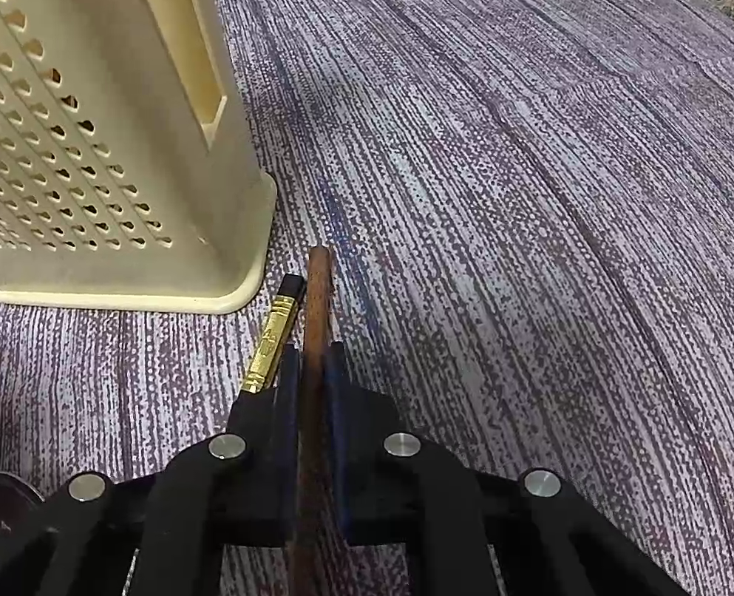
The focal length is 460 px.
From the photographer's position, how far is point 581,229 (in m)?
0.15

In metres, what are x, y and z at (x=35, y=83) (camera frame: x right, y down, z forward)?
(-0.063, -0.040, 0.063)

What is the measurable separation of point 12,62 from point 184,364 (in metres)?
0.10

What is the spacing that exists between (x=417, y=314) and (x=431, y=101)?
4.04 inches

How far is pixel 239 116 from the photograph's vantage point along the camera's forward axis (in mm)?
133

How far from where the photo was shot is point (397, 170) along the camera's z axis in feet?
0.56

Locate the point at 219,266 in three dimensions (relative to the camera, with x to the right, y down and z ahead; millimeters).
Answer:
(-44, -9, 131)

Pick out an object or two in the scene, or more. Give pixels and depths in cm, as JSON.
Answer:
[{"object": "cream utensil holder", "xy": [26, 118], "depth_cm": 7.1}]

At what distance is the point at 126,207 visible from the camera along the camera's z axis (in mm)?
101

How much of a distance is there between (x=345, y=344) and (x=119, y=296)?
8.2 cm

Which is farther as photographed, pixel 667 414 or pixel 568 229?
pixel 568 229

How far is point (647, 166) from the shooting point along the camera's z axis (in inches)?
6.35

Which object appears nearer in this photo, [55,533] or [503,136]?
[55,533]

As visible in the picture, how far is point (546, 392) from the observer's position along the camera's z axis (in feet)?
0.40

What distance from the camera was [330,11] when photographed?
245mm

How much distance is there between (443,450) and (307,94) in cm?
17.8

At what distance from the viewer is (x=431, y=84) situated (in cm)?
19.5

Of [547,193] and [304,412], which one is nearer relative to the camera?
[304,412]
